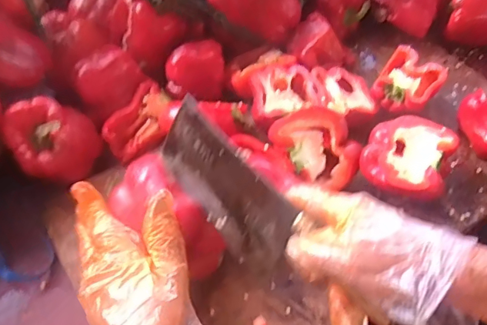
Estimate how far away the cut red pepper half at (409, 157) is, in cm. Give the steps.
Edge pixels: (359, 157), (444, 186)
Real size ≈ 9.6 cm
Apparent size = √((444 − 359)² + (186 − 157)²) = 90 px
Focal length ≈ 480 px
Distance = focal length × real size ÷ apparent size = 480 × 9.6 ÷ 90 = 51.2 cm
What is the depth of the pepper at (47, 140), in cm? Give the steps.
Edge pixels: (3, 140), (102, 140)
Real size ≈ 10.4 cm
Apparent size = 102 − 3 = 99 px
Distance = focal length × real size ÷ apparent size = 480 × 10.4 ÷ 99 = 50.4 cm
